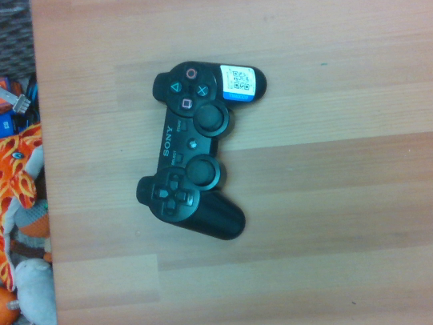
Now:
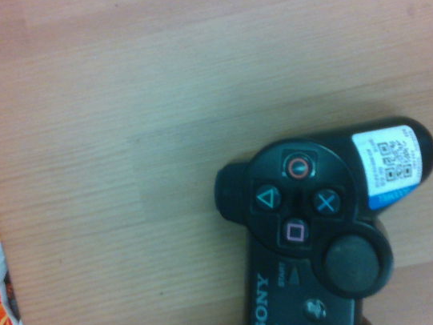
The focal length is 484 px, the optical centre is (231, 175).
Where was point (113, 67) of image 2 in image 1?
[112, 30]
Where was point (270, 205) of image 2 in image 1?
[176, 90]
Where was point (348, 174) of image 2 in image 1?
[214, 78]
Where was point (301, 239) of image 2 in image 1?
[188, 107]
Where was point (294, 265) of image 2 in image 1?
[184, 121]
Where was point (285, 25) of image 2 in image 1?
[201, 19]
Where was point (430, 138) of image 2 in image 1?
[264, 78]
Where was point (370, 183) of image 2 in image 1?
[225, 86]
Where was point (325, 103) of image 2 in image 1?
[218, 59]
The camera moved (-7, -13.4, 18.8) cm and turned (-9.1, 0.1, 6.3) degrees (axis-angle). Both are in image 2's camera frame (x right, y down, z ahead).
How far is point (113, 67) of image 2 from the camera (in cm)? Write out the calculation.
Same point in image 1: (112, 30)
Lens distortion: small
With the camera's turn undone = (112, 30) rotated by (9.1, -0.1, -6.3) degrees = (83, -43)
Shift in y = -43 - 67 = -110 px
Pixels from centre = -43 - 175 = -218 px
Depth = (focal length * move down - pixels from centre * move ahead) / shift = (484 * (-13.4) - (-218) * 18.8) / (-110) = (-6485.6 - (-4098.4)) / (-110) = -2387.2 / (-110) = 21.7 cm
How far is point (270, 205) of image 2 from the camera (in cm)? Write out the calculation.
Same point in image 1: (176, 90)
Lens distortion: small
With the camera's turn undone = (176, 90) rotated by (9.1, -0.1, -6.3) degrees = (159, 15)
Shift in y = 15 - 205 = -190 px
Pixels from centre = 15 - 175 = -160 px
Depth = (focal length * move down - pixels from centre * move ahead) / shift = (484 * (-13.4) - (-160) * 18.8) / (-190) = (-6485.6 - (-3008)) / (-190) = -3477.6 / (-190) = 18.3 cm
